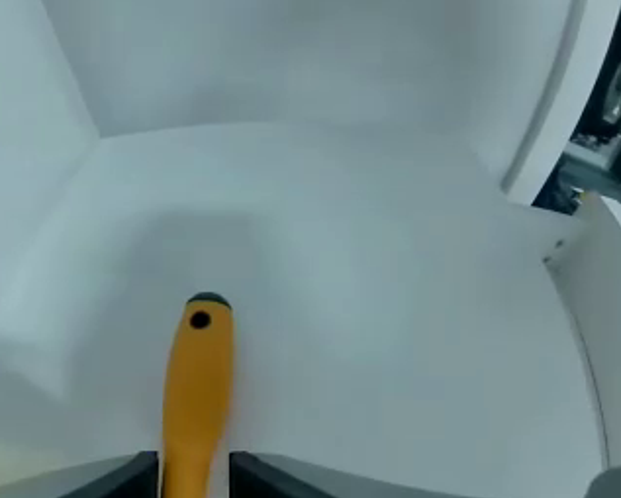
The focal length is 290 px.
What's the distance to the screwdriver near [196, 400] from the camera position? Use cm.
9.0cm.
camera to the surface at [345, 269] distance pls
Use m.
0.174m.
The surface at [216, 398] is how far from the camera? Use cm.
9.4cm.
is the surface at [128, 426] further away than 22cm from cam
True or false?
False.
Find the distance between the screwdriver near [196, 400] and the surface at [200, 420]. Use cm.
0.7cm.
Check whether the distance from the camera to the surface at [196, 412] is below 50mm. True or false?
False.
